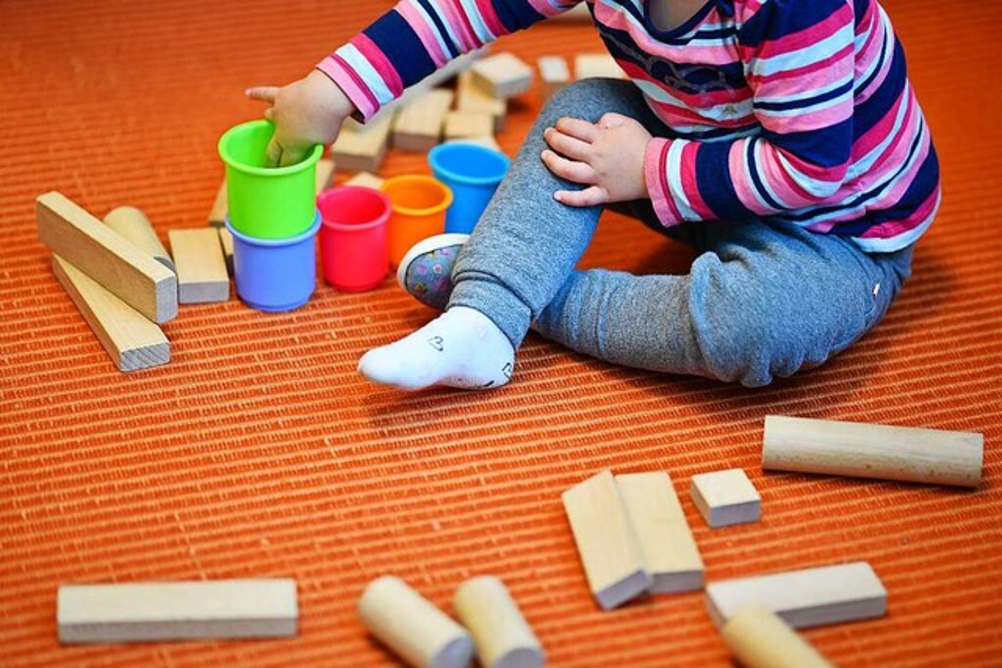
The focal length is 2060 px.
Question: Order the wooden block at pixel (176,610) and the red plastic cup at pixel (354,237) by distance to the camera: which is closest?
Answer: wooden block

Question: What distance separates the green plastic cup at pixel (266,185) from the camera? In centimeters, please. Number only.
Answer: 163

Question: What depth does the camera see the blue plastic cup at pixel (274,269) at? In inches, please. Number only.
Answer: 66

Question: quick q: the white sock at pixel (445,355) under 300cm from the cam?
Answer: yes

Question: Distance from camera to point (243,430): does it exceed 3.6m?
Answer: no

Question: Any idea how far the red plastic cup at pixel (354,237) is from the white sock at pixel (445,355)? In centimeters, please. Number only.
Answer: 18

